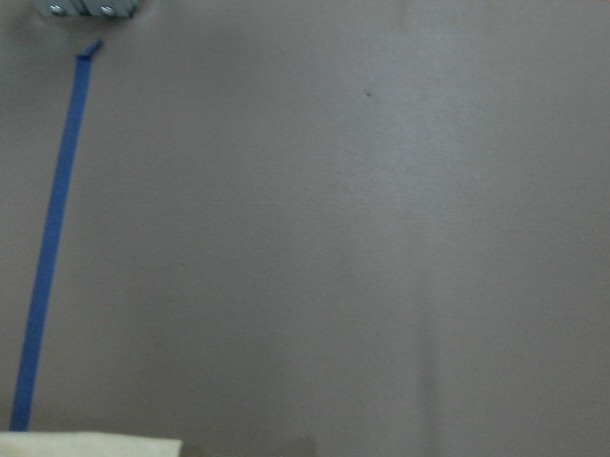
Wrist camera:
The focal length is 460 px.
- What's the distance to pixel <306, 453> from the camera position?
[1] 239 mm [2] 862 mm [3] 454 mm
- 1
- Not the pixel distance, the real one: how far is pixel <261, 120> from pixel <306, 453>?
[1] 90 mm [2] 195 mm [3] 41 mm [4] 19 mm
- 2
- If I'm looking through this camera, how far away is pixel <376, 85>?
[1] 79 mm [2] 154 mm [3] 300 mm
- 3
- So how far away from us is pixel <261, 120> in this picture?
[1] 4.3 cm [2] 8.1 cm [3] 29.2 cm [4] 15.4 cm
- 3
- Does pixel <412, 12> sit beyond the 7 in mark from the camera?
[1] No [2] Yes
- 2
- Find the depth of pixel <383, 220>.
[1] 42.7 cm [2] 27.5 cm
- 2
